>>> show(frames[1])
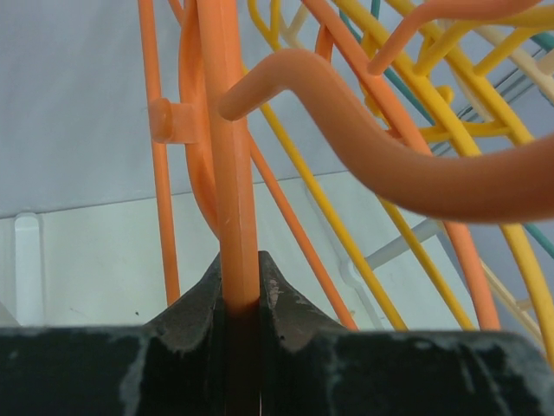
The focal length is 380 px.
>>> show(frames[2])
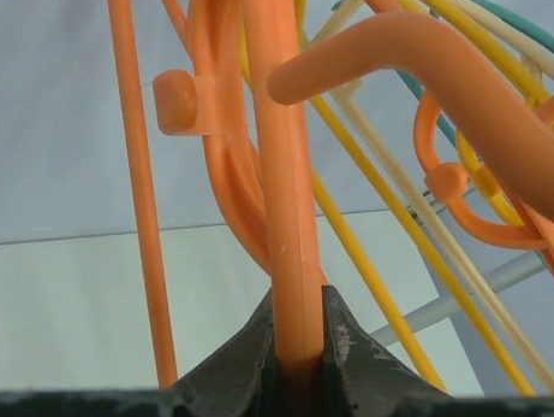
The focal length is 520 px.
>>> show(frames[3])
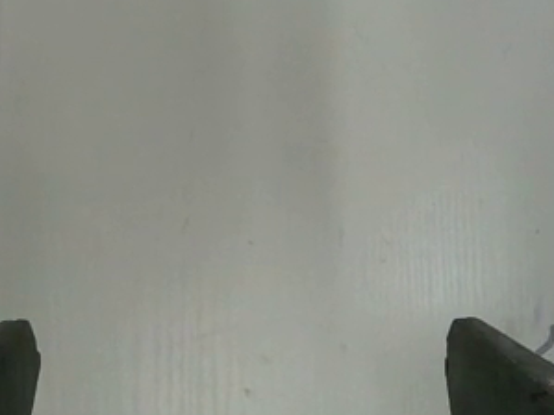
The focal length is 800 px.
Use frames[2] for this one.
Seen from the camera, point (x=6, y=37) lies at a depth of 0.319 m.
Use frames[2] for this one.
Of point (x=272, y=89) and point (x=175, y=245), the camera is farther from point (x=175, y=245).
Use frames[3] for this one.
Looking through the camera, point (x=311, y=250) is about 0.317 m away.
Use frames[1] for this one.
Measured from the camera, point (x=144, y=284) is 0.525 m away.
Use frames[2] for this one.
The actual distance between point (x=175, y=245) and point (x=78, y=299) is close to 0.132 m.
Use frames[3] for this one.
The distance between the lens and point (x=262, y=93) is 0.309 m.
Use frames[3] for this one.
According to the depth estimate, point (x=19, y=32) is 0.274 m from the camera.
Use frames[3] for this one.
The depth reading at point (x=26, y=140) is 0.275 m.
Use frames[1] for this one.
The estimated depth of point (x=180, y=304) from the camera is 0.088 m.
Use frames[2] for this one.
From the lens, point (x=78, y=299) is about 0.534 m away.
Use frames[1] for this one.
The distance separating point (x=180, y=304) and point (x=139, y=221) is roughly 0.514 m.
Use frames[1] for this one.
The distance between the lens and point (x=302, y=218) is 0.696 m.
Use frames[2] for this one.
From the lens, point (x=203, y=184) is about 0.569 m away.
